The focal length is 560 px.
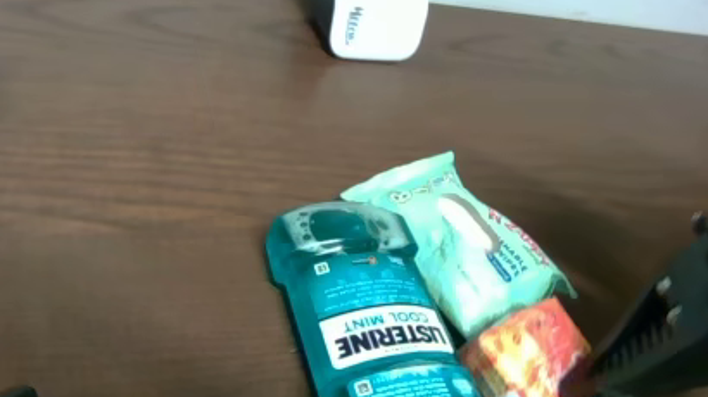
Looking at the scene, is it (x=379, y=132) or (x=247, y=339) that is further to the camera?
(x=379, y=132)

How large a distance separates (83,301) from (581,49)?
0.61 meters

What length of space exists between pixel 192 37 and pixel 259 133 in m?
0.14

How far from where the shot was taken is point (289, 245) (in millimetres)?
270

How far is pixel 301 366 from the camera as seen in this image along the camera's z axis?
10.03 inches

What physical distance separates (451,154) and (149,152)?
189 mm

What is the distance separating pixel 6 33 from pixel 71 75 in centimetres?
7.1

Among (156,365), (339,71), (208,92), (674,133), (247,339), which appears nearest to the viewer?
(156,365)

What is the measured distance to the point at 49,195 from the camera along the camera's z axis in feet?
0.95

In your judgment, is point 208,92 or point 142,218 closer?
point 142,218

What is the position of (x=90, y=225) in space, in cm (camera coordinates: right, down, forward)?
(-13.8, 1.4, 28.2)

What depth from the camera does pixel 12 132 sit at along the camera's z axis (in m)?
0.32

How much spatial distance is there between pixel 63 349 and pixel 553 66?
0.54 meters

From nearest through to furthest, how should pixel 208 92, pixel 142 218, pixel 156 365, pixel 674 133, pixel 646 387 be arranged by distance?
pixel 646 387, pixel 156 365, pixel 142 218, pixel 208 92, pixel 674 133

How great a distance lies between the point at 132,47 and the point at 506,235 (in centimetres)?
30.9

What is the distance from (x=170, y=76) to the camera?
40.6cm

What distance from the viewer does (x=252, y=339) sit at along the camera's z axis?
10.18 inches

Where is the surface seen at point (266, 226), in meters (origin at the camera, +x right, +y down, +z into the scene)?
(-0.050, 0.016, 0.317)

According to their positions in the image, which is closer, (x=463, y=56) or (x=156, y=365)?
(x=156, y=365)

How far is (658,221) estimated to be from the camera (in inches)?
17.03

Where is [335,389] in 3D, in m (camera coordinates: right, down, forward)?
(-0.007, 0.075, 0.218)

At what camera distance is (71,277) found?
0.26m

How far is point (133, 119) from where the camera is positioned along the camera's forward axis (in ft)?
1.17
